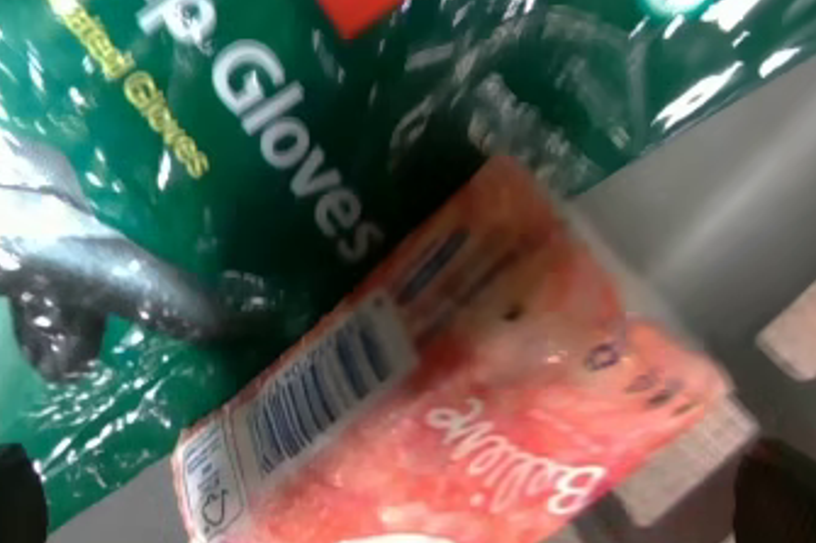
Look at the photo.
Can you tell me whether the barcode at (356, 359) is within 0.01m of the gripper's fingertips in a straight line?
1. No 2. Yes
=> 1
Seen in this image, does the gripper lie left or right of the red packet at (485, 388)?
1. left 2. right
=> 1
